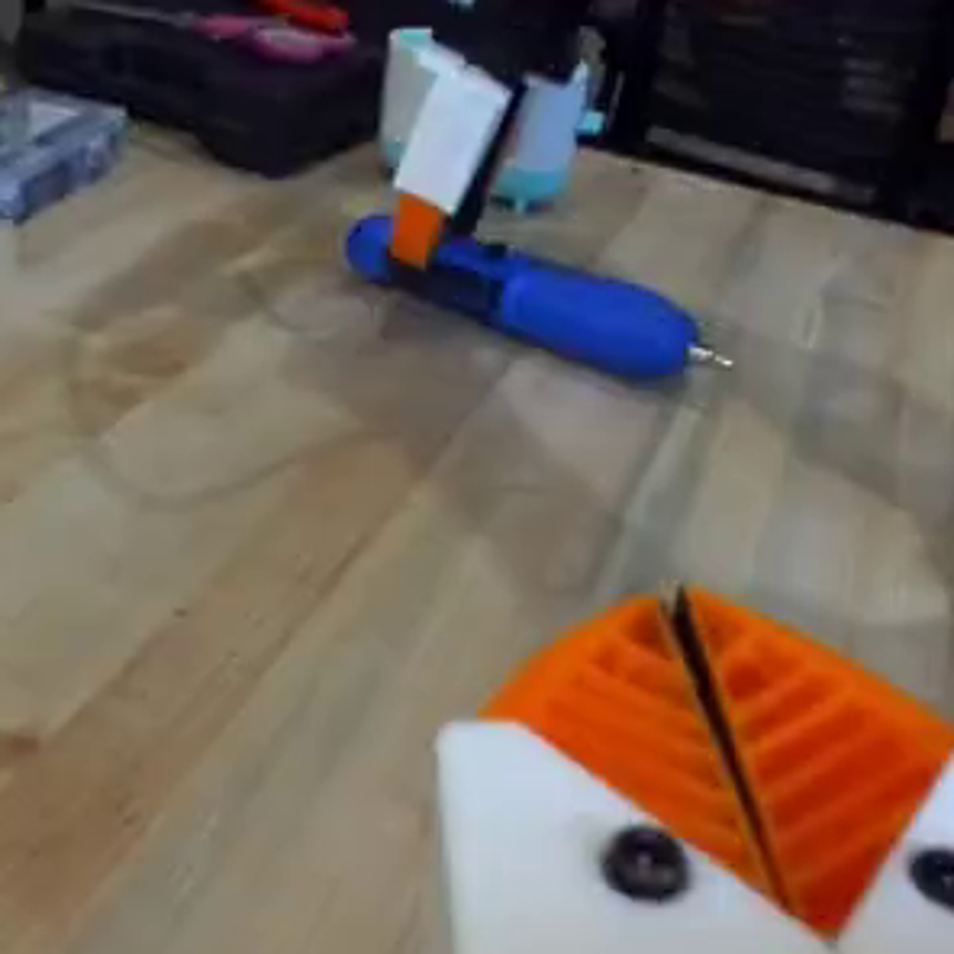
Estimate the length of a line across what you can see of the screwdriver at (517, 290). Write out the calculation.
Actual span ≈ 22.4 cm
Opposite edges: (351, 229), (726, 367)
Span in pixels = √((726 - 351)² + (367 - 229)²) = 400 px
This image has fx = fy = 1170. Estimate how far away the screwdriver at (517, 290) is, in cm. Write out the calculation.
Distance from the camera = focal length · actual span / span in pixels = 1170 · 22.4 / 400 = 65.5 cm
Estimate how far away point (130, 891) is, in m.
0.333
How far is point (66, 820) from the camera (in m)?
0.351
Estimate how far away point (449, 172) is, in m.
0.583
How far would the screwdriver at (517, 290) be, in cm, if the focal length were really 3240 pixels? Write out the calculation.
Distance from the camera = focal length · actual span / span in pixels = 3240 · 22.4 / 400 = 181.4 cm
